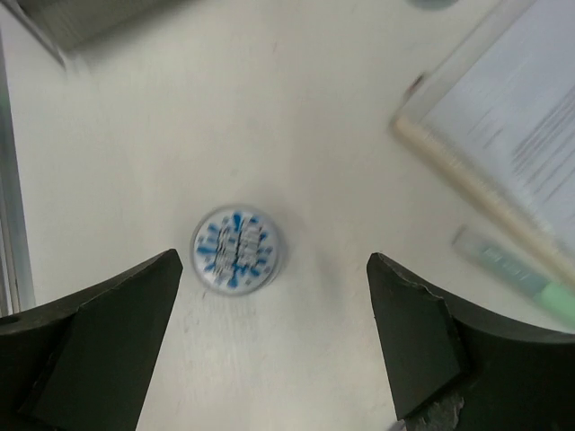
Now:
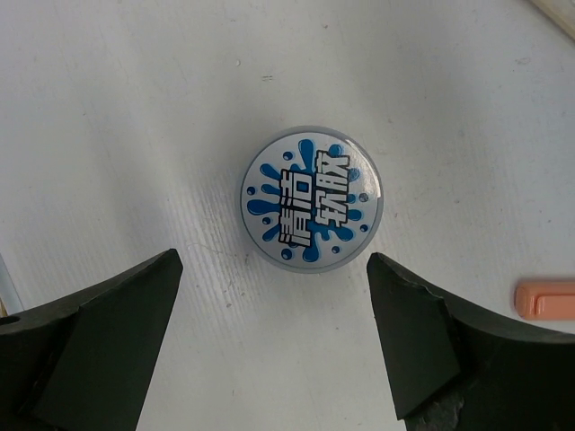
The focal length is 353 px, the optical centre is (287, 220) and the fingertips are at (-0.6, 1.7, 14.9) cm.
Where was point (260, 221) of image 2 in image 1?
[203, 260]
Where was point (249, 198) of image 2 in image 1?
[198, 246]
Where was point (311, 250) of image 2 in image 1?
[232, 281]
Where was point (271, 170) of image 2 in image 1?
[214, 228]
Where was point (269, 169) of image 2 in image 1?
[212, 228]
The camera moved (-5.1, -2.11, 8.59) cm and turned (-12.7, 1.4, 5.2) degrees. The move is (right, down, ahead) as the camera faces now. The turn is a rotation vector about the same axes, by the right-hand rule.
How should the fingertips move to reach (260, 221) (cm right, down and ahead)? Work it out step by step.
Same point in image 1: (203, 260)
Lens distortion: small
With the camera's turn undone = (203, 260) rotated by (12.7, -1.4, -5.2) degrees = (194, 189)
Shift in x = 194 - 260 = -66 px
Pixels from centre = 194 - 287 = -93 px
Depth = (focal length * move right - pixels from centre * move ahead) / shift = (353 * (-5.1) - (-93) * 8.59) / (-66) = (-1800.3 - (-798.87)) / (-66) = -1001.43 / (-66) = 15.2 cm
Right of the camera = (x - centre x) * depth / focal length = (260 - 287) * 15.2 / 353 = -1.2 cm
Down from the camera = (y - centre y) * depth / focal length = (221 - 220) * 15.2 / 353 = 0.0 cm
From the fingertips = (right, down, depth) - fingertips = (-1.2, 0.0, 15.2) - (-0.6, 1.7, 14.9) = (-0.6, -1.7, 0.3) cm
Is that point where the fingertips would close? maybe
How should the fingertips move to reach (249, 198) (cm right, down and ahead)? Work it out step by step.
Same point in image 1: (198, 246)
Lens distortion: small
With the camera's turn undone = (198, 246) rotated by (12.7, -1.4, -5.2) degrees = (187, 176)
Shift in x = 187 - 249 = -62 px
Pixels from centre = 187 - 287 = -100 px
Depth = (focal length * move right - pixels from centre * move ahead) / shift = (353 * (-5.1) - (-100) * 8.59) / (-62) = (-1800.3 - (-859)) / (-62) = -941.3 / (-62) = 15.2 cm
Right of the camera = (x - centre x) * depth / focal length = (249 - 287) * 15.2 / 353 = -1.6 cm
Down from the camera = (y - centre y) * depth / focal length = (198 - 220) * 15.2 / 353 = -0.9 cm
From the fingertips = (right, down, depth) - fingertips = (-1.6, -0.9, 15.2) - (-0.6, 1.7, 14.9) = (-1.0, -2.6, 0.3) cm
Is that point where the fingertips would close? no
